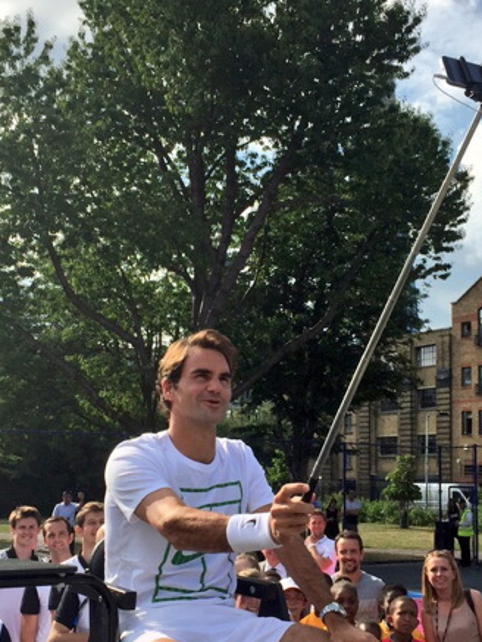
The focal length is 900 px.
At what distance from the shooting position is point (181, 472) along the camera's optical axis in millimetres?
2676

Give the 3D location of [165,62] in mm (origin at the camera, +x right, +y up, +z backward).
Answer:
(-1678, 5693, -20034)

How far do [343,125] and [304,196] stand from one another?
9.28 ft

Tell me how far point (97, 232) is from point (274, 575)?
49.8ft

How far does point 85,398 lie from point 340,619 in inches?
1076

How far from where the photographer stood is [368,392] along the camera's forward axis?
29.6 metres

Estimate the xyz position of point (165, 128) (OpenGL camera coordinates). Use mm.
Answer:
(-1780, 4502, -21205)

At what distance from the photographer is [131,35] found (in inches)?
828

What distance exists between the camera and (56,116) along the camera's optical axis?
811 inches

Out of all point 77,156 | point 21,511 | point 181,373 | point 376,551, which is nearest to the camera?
point 181,373

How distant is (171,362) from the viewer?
2.81 metres

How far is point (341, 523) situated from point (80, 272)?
10.0m

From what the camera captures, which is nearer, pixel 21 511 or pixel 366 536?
pixel 21 511

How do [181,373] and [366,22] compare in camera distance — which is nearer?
[181,373]

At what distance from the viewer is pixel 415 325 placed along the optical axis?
95.8 feet

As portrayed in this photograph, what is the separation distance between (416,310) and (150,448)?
2772 centimetres

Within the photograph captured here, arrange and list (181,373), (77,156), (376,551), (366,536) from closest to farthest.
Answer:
(181,373) → (77,156) → (376,551) → (366,536)

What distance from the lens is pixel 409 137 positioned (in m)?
21.7

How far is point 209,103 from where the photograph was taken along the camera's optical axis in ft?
67.7

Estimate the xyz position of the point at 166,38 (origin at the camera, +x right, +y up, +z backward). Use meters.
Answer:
(-1.68, 6.32, -20.43)

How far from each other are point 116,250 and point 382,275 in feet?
22.1

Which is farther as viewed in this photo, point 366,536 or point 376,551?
point 366,536

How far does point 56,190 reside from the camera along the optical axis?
20444 mm
